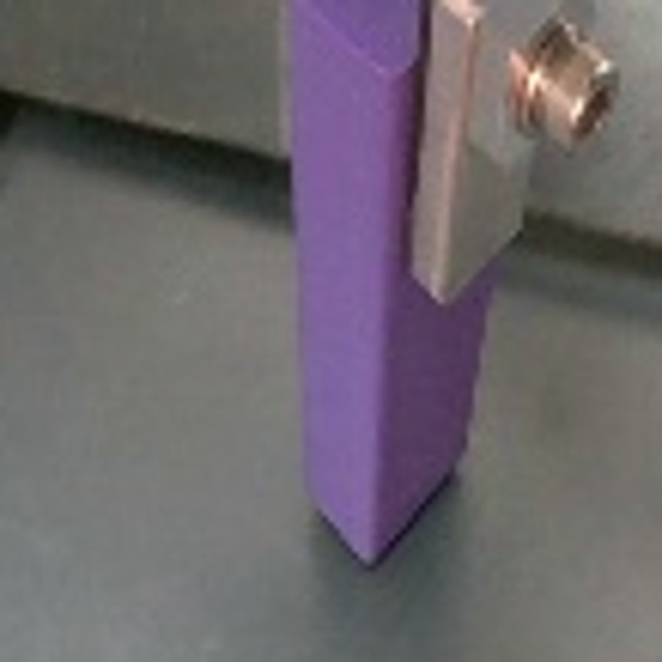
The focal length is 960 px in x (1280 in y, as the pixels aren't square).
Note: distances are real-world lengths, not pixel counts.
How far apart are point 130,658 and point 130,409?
0.048 metres

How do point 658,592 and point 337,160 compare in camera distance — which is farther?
point 658,592

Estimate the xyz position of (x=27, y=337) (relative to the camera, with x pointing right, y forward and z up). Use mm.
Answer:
(-76, 237, -1)

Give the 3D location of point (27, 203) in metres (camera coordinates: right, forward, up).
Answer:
(-0.083, 0.260, 0.026)

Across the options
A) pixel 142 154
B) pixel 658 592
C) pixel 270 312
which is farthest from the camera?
pixel 142 154

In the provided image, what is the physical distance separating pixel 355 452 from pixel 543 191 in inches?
3.04

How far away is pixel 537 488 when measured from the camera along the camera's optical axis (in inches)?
8.28

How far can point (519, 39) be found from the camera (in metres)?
0.116

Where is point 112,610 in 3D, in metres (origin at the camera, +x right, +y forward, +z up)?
(-0.046, 0.199, -0.044)

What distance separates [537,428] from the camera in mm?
218

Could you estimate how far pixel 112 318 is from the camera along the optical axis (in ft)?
0.784

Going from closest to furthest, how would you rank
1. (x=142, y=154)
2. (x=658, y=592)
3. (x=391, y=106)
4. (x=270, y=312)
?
(x=391, y=106), (x=658, y=592), (x=270, y=312), (x=142, y=154)

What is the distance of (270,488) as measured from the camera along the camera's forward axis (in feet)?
0.698

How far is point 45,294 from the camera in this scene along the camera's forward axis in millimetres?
243

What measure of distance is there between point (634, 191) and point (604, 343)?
29 millimetres

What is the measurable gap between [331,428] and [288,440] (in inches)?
0.88

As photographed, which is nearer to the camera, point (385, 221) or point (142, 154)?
point (385, 221)

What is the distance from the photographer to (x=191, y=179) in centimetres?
26.2

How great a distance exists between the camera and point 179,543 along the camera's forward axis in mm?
207

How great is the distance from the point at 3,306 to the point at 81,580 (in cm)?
6.6

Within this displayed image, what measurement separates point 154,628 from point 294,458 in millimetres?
42

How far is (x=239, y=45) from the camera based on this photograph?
252 millimetres
